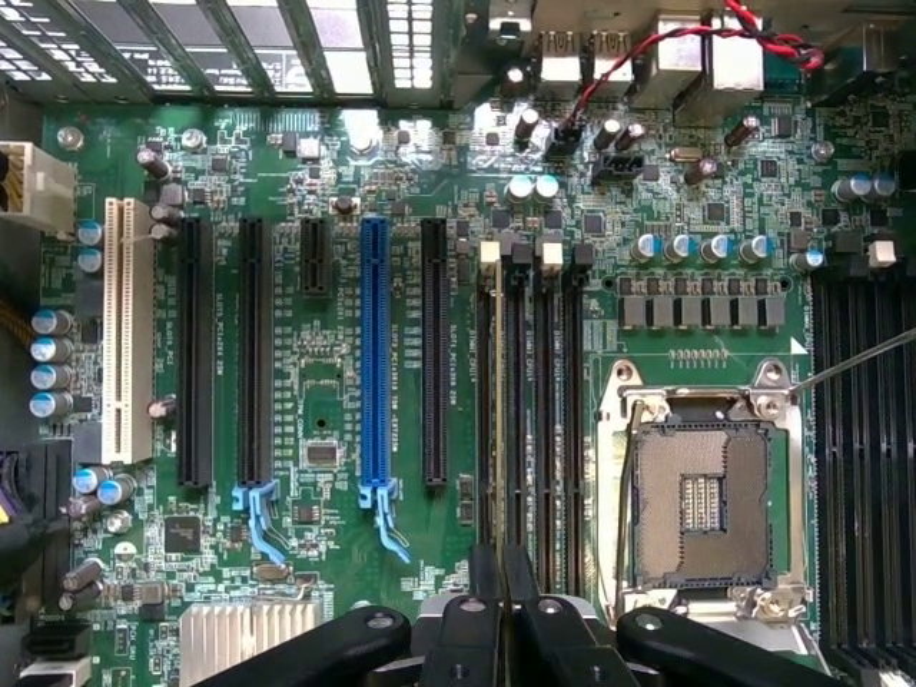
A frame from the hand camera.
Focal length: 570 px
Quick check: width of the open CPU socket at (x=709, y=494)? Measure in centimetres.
7.7
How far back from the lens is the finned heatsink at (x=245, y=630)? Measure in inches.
7.4
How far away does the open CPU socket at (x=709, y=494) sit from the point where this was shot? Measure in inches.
8.0
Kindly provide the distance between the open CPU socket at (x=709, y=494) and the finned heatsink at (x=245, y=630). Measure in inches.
6.6
